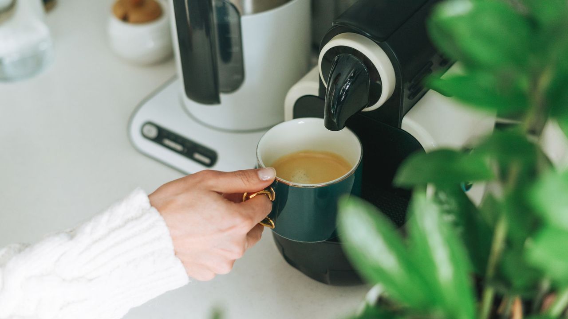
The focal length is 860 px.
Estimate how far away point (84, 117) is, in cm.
100.4
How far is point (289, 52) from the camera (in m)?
0.905
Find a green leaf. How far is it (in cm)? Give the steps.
Location: (380, 252)
Edges: (340, 200), (422, 308)
Apparent span = sqrt((422 - 340)^2 + (308 - 200)^2) = 136 px
Physical span ≈ 7.1 cm
Depth = focal length * physical span / apparent span = 860 * 7.1 / 136 = 44.9 cm
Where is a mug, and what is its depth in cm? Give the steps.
Location: (308, 199)
Edges: (301, 241), (313, 118)
Apparent span = sqrt((313 - 301)^2 + (241 - 118)^2) = 124 px
Physical span ≈ 10.4 cm
Depth = focal length * physical span / apparent span = 860 * 10.4 / 124 = 72.1 cm
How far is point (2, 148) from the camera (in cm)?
96.2
